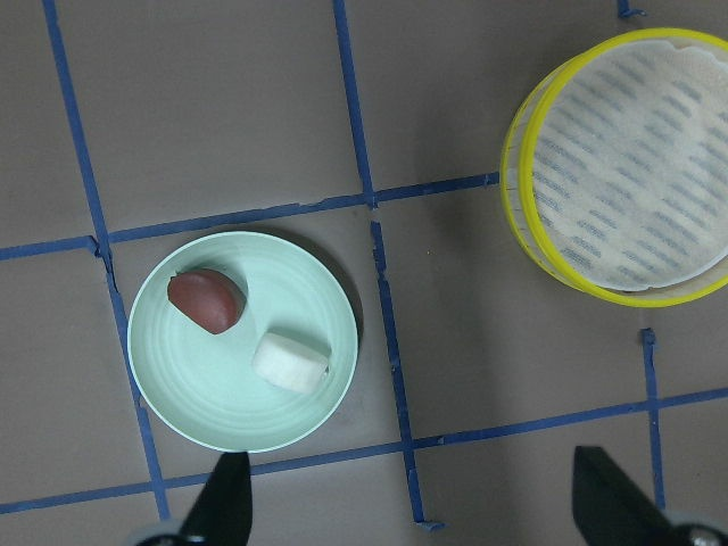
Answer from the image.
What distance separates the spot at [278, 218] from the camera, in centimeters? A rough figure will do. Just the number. 48
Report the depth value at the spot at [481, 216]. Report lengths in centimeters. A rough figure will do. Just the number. 49
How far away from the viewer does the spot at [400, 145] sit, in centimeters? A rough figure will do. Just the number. 47
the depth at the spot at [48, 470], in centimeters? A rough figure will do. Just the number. 51
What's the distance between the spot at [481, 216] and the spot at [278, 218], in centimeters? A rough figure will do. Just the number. 19
